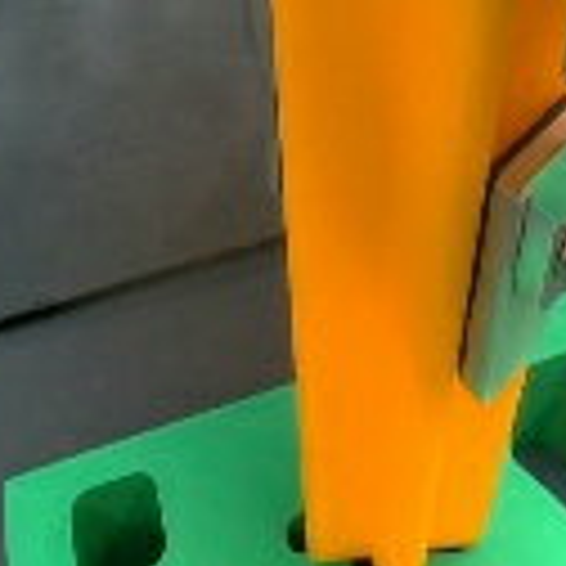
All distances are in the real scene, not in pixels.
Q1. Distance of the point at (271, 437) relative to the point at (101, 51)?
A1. 16 centimeters

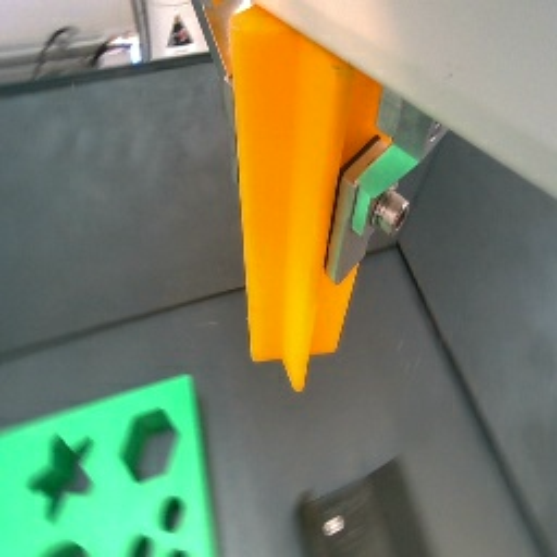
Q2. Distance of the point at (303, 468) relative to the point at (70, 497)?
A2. 22 centimeters

